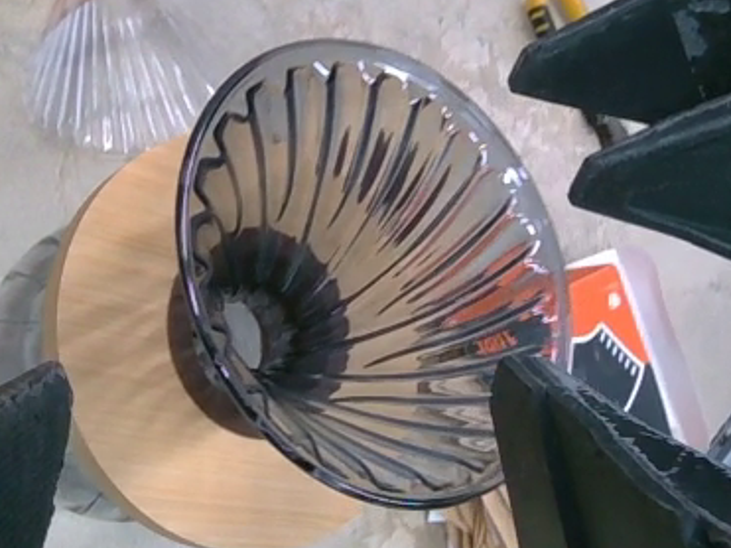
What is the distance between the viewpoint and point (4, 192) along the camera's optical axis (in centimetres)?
30.9

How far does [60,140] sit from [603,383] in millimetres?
283

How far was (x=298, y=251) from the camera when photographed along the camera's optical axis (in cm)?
24.5

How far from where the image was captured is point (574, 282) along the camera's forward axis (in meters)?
0.439

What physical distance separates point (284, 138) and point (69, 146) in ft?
0.502

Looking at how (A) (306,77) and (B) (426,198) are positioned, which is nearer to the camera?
(A) (306,77)

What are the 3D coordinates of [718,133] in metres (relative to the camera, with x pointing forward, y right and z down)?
(0.182, 0.076, -0.030)

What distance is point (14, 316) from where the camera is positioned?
280mm

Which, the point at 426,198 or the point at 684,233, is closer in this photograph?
the point at 684,233

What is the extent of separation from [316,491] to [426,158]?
0.099 metres

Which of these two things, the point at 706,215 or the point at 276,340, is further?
the point at 276,340

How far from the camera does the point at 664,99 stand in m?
0.243

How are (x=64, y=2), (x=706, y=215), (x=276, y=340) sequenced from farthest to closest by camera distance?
(x=64, y=2) → (x=276, y=340) → (x=706, y=215)

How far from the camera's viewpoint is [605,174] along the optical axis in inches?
7.54

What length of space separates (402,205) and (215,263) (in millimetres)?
54

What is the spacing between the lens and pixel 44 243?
29.1 centimetres

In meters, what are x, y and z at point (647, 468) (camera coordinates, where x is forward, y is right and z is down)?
(0.097, 0.032, 0.022)

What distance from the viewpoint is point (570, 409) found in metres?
0.117

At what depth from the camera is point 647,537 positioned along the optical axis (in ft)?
0.285

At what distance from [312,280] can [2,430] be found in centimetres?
14.1

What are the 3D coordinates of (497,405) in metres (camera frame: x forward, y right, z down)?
(0.155, 0.024, 0.024)

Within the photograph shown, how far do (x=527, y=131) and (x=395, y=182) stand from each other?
12.50 inches

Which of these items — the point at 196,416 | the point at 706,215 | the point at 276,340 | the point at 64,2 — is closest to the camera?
the point at 706,215
